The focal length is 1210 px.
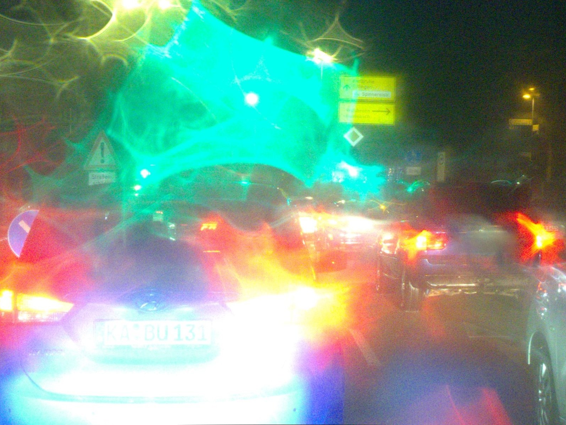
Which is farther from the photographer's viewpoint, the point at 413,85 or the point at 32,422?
the point at 413,85

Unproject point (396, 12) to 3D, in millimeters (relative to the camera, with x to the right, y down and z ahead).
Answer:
(4478, -7825, 47896)

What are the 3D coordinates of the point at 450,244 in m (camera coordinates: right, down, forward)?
(2.09, 0.40, 15.11)

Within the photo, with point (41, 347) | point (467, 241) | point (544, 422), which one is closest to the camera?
point (41, 347)

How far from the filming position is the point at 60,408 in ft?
17.2

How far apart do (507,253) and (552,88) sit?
107 feet

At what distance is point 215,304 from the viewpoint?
5317 mm

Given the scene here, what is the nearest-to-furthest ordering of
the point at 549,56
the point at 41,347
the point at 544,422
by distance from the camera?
the point at 41,347, the point at 544,422, the point at 549,56

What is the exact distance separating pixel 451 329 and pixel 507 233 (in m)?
1.38

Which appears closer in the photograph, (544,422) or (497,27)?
(544,422)

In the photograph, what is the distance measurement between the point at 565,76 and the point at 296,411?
141 feet

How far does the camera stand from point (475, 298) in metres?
15.2

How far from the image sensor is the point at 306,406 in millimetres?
5206

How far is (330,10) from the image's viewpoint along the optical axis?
48001 mm

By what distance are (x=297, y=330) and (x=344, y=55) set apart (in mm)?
43476

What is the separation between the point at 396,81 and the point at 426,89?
1223 mm

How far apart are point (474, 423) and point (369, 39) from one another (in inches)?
1602

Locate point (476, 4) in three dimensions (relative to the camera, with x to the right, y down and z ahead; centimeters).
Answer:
(761, -812, 4760)

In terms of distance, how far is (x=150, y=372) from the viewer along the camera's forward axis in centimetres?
524

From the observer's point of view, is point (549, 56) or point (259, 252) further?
point (549, 56)

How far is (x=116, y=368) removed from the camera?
525cm

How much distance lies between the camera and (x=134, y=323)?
5.28 m

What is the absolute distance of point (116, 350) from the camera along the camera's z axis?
5.22m
